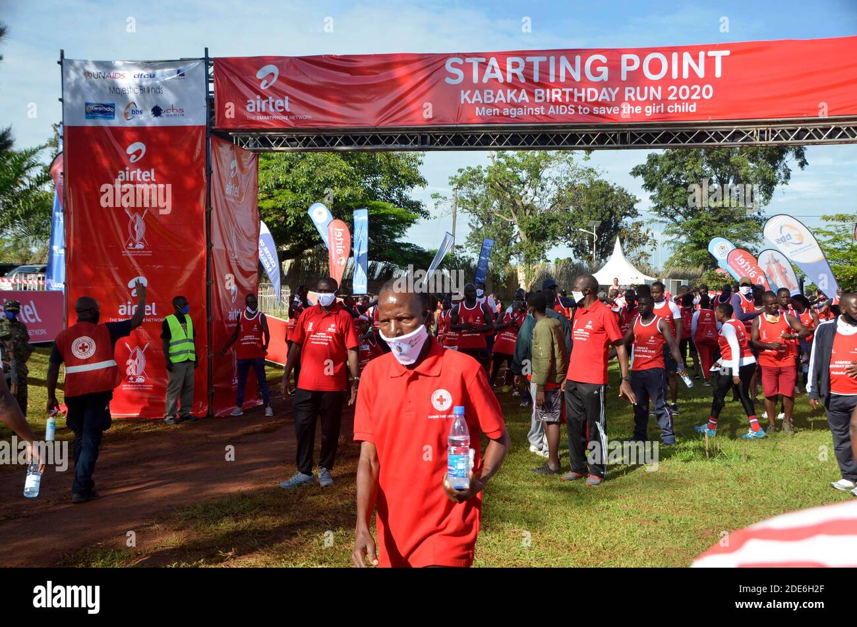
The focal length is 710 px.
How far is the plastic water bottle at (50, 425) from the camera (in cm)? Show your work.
Edge pixels: (51, 412), (49, 442)
True span ≈ 36.4 cm
Apparent span = √((51 − 49)² + (442 − 412)²) = 30 px
Distance from the camera = focal length × true span / apparent span = 710 × 36.4 / 30 = 861.5 cm
